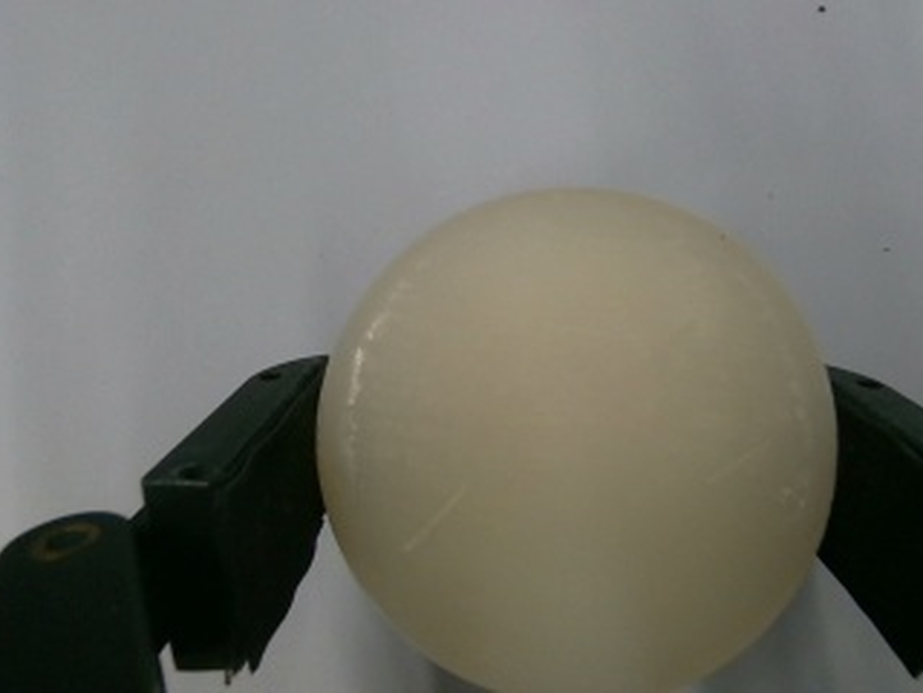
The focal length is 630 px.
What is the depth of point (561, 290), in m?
0.066
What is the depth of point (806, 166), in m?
0.111
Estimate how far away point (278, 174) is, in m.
0.117
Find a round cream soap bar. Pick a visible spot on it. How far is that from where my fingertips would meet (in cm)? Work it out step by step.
Where the fingertips would meet: at (544, 382), depth ≈ 11.2 cm
Round cream soap bar: at (578, 417), depth ≈ 6.4 cm
Forward = object depth - fingertip depth = 6.4 - 11.2 = -4.8 cm
Right of the fingertips ≈ 0.0 cm
Down from the fingertips ≈ 0.1 cm
Straight-line distance = sqrt(forward^2 + right^2 + down^2) = sqrt((-4.8)^2 + 0.0^2 + 0.1^2) = 4.8 cm
